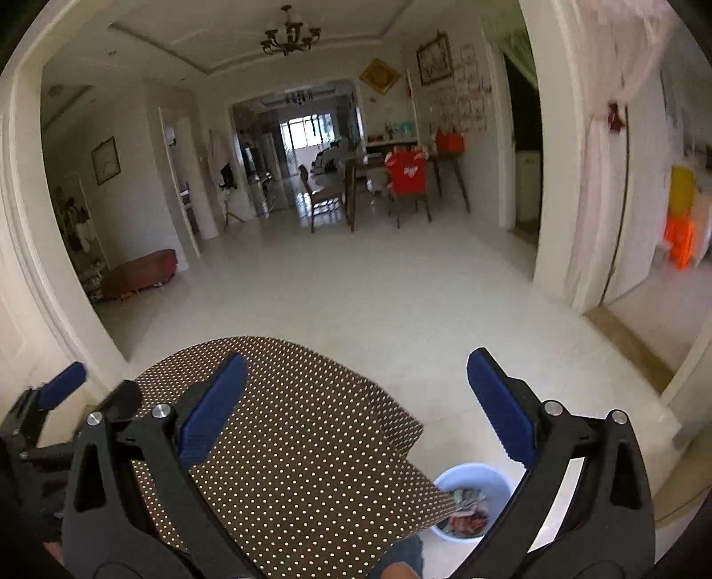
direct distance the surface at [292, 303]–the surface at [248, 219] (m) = 3.46
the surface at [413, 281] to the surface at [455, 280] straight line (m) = 0.37
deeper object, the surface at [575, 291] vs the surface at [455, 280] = surface at [455, 280]
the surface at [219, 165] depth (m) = 4.43
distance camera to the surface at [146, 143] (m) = 2.63
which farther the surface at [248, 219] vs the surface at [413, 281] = surface at [248, 219]
